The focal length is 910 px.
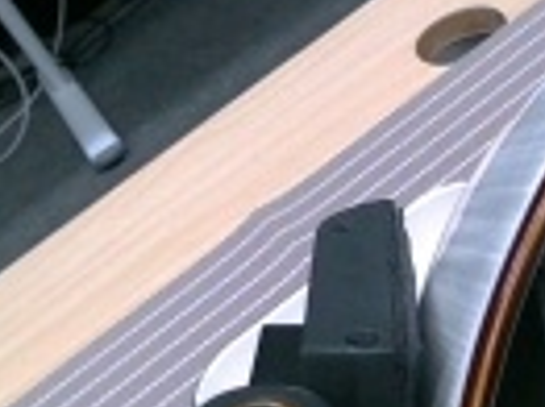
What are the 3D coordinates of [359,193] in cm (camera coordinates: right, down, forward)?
(4.1, -0.5, 41.7)

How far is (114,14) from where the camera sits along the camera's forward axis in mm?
2346

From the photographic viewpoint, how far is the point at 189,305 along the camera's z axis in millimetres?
413

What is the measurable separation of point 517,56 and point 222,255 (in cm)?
17.5

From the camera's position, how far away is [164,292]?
0.427 m

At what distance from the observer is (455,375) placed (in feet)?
0.242

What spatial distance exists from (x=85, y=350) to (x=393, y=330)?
1.185 feet

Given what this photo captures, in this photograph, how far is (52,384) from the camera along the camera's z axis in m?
0.415

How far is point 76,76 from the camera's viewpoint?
7.191 ft

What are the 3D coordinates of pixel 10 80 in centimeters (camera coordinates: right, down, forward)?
(-61.9, -29.1, 225.3)

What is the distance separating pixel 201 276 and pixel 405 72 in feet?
0.500

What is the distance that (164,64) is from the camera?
6.764 feet

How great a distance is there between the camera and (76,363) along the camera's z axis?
0.419 m

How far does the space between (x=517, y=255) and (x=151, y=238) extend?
398 millimetres

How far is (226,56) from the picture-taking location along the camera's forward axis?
6.472ft

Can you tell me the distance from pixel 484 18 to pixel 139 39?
1787 mm

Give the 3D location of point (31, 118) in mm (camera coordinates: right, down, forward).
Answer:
(-542, -192, 2138)
